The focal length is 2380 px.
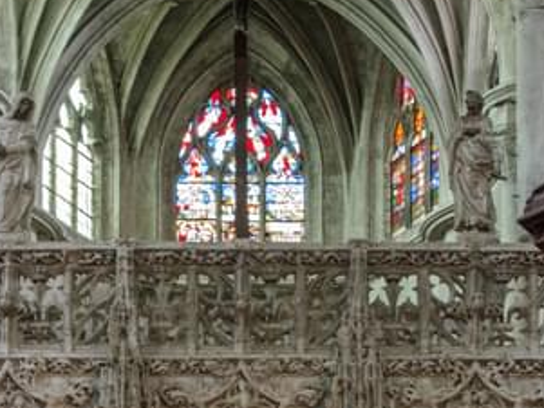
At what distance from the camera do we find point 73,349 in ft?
70.2

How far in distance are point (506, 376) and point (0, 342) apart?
4.56 metres

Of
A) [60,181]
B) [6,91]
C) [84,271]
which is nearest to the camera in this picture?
[84,271]

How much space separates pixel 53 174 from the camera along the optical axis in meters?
43.9

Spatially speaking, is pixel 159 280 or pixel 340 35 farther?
pixel 340 35

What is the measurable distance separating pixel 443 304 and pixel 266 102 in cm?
2776

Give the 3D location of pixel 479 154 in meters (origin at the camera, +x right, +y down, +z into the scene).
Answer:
(1.99, -0.48, 22.85)

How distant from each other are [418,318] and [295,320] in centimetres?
112

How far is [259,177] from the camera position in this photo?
1929 inches

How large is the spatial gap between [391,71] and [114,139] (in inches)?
222

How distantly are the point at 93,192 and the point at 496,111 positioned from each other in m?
15.6

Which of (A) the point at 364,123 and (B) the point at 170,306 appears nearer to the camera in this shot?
(B) the point at 170,306

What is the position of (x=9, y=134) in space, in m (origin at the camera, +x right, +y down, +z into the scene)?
(-2.49, -0.66, 22.67)

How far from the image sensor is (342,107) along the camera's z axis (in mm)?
48329

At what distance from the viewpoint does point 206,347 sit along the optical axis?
70.5 ft

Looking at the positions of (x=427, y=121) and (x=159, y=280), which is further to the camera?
(x=427, y=121)

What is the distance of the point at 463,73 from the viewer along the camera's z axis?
39.0m

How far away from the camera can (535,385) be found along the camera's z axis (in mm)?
21341

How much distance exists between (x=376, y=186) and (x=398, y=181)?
2.60ft

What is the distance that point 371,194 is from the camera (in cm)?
4733

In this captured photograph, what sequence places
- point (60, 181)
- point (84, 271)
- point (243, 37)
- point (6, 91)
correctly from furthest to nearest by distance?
1. point (60, 181)
2. point (6, 91)
3. point (243, 37)
4. point (84, 271)

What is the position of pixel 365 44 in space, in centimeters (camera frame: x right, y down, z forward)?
(186, -317, 4743)

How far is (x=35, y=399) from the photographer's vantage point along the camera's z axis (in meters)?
21.2
